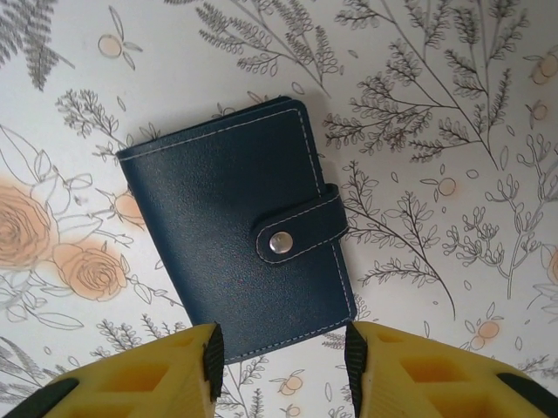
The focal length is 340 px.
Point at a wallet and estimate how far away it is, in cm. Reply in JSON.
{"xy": [247, 222], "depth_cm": 13.9}
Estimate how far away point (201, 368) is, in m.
0.071
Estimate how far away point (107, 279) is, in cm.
15.8
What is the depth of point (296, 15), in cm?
13.6
